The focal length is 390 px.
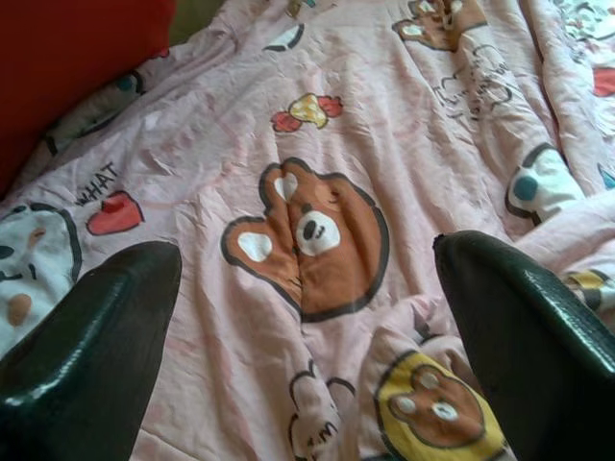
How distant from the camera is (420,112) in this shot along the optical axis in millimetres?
530

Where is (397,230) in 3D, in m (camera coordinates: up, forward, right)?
(-0.005, 0.415, 0.101)

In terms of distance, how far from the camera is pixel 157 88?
0.647 metres

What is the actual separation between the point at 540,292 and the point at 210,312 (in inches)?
13.68

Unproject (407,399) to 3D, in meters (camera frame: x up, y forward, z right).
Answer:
(-0.104, 0.228, 0.062)

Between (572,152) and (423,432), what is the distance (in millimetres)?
372

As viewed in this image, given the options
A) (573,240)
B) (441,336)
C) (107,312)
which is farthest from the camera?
(573,240)

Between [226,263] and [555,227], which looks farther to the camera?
[226,263]

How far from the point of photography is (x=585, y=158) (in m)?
0.415

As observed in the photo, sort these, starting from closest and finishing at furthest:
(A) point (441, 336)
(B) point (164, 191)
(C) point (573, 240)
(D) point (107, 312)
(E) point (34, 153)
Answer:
(D) point (107, 312)
(A) point (441, 336)
(C) point (573, 240)
(B) point (164, 191)
(E) point (34, 153)

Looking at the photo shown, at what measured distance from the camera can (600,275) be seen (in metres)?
0.275

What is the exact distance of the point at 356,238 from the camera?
416 mm

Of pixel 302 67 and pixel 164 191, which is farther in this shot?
pixel 302 67

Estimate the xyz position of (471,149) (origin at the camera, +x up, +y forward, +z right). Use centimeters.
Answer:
(9.5, 47.2, 20.8)

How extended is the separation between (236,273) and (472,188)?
11.07 inches

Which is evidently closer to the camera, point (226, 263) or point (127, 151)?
point (226, 263)

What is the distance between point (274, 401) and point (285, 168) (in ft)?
0.931

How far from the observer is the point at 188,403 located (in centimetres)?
33.0

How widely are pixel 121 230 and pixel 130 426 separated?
1.412 ft

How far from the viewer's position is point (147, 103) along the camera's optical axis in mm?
619

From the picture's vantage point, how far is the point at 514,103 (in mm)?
479

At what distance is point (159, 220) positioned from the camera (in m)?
0.467

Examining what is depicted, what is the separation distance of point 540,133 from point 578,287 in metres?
0.241
